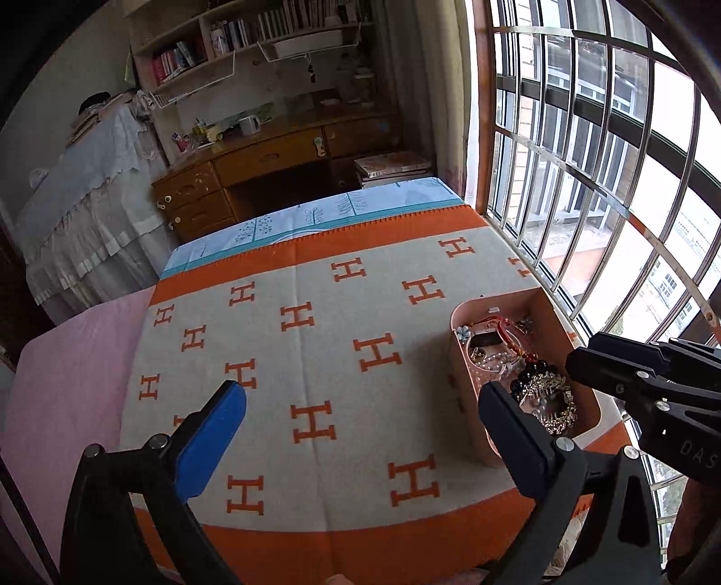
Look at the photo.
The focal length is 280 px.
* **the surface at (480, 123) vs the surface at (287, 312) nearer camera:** The surface at (287, 312).
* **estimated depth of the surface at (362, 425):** 10.4 inches.
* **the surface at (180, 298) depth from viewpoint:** 17.3 inches.
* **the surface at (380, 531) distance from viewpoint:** 7.5 inches.
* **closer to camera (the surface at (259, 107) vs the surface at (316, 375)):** The surface at (316, 375).
